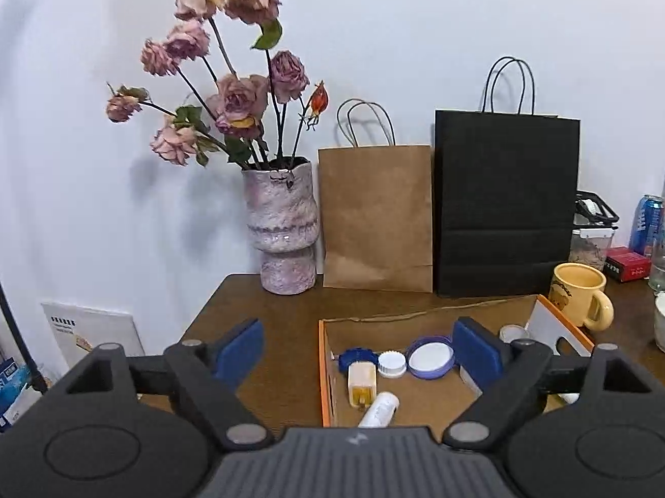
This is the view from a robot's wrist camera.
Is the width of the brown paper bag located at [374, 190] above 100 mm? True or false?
True.

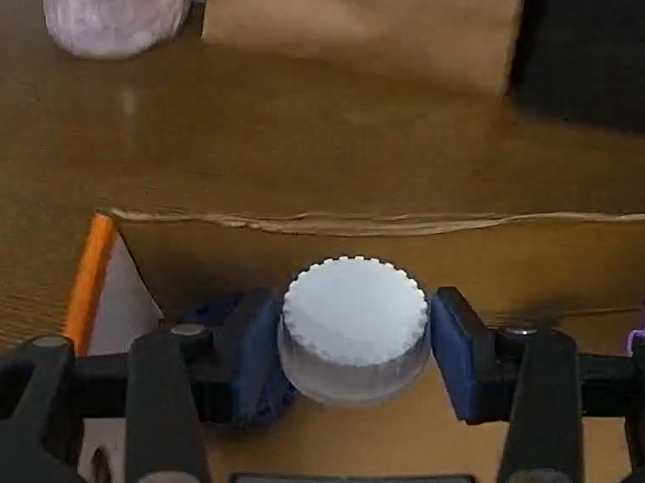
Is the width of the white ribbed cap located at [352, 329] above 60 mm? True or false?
False.

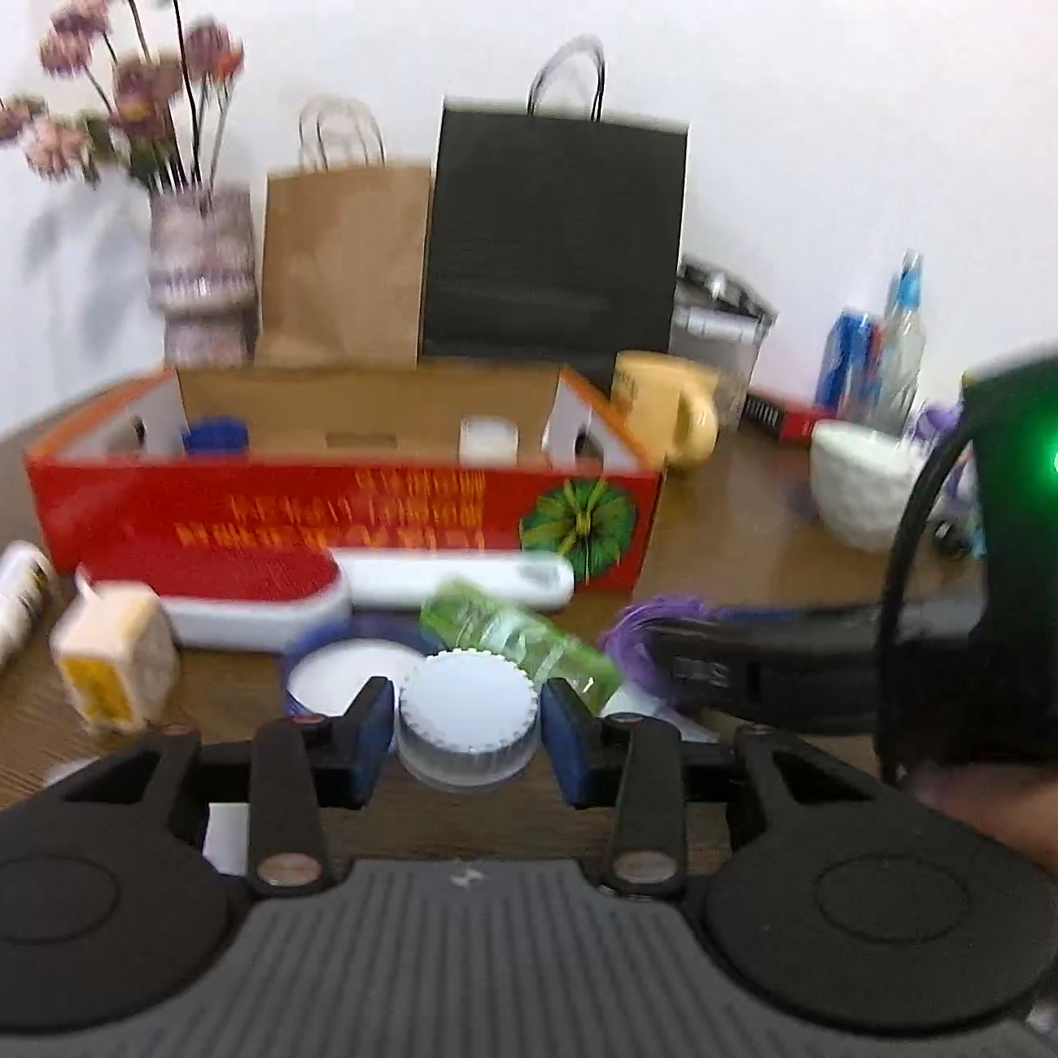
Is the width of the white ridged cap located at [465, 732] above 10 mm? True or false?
True.

